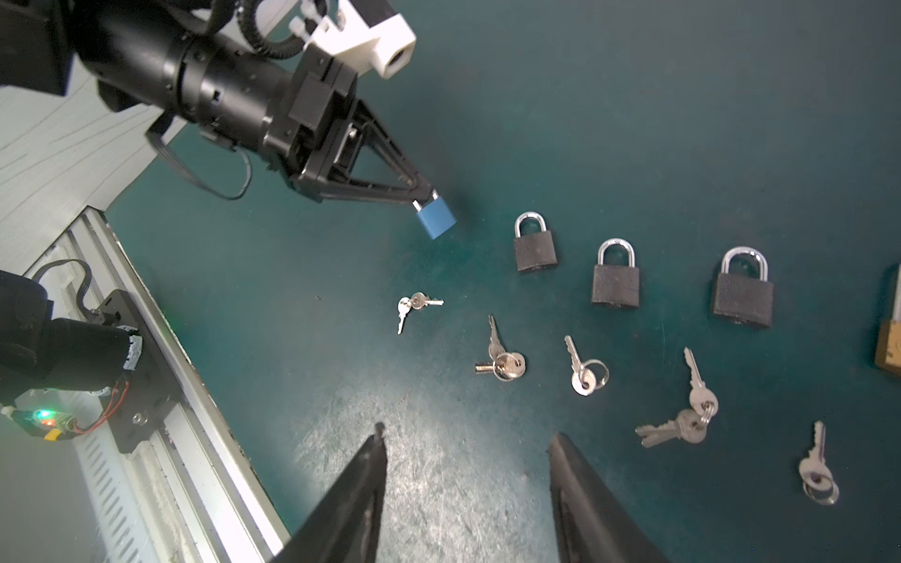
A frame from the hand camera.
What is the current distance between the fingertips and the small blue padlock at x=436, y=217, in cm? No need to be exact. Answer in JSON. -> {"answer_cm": 19}
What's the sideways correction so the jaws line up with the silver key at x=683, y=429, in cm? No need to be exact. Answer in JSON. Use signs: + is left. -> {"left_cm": -14}
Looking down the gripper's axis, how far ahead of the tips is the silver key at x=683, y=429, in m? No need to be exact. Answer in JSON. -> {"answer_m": 0.07}
